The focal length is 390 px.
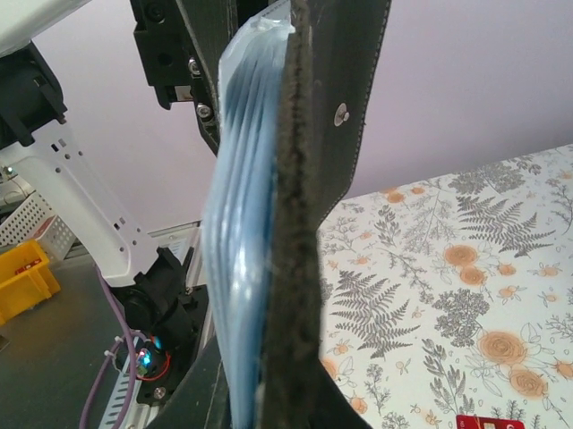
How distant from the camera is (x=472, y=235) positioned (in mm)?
565

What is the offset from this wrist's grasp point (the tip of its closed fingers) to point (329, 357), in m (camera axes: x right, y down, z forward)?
(0.056, 0.138, 0.370)

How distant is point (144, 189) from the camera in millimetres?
773

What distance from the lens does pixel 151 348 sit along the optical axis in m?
0.507

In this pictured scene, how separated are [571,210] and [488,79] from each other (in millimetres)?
245

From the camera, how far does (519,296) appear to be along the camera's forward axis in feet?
1.523

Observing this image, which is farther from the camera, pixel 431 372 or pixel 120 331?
pixel 120 331

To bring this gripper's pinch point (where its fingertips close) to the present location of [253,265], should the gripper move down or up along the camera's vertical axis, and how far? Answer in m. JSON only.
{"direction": "up", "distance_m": 0.027}

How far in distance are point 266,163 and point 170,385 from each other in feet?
1.605

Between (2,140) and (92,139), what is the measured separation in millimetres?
399

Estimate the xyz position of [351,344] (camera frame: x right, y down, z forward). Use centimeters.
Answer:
(7.8, 15.8, 47.2)

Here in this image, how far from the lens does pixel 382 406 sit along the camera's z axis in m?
0.402

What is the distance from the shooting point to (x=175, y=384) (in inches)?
18.63

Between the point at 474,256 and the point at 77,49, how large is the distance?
2.281 feet

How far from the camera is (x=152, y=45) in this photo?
6.19 inches

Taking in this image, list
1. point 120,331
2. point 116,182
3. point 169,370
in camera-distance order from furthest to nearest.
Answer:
point 116,182 > point 120,331 > point 169,370

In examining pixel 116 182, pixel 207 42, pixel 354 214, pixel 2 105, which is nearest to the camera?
pixel 207 42

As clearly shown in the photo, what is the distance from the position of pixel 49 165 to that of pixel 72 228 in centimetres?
7.7

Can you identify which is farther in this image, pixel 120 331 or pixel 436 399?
pixel 120 331

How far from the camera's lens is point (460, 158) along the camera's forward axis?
0.730 meters

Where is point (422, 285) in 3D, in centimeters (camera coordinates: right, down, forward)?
(17.6, 9.3, 51.6)

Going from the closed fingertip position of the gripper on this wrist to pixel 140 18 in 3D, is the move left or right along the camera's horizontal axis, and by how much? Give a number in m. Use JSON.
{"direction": "left", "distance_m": 0.053}

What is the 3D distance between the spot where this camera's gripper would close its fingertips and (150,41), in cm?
13.3

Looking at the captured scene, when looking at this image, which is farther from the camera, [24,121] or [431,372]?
[431,372]

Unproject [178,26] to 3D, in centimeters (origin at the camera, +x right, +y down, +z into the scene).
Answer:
(-4.3, -7.5, 15.0)

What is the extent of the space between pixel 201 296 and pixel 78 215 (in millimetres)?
258

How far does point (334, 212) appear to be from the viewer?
2.312 feet
